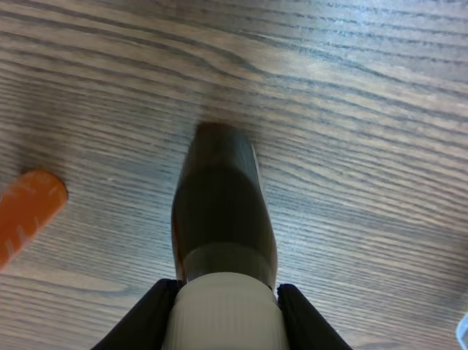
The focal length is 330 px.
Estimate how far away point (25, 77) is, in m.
0.155
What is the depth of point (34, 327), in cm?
24.2
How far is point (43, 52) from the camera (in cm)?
14.9
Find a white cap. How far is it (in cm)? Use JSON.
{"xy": [226, 326], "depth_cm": 6.8}
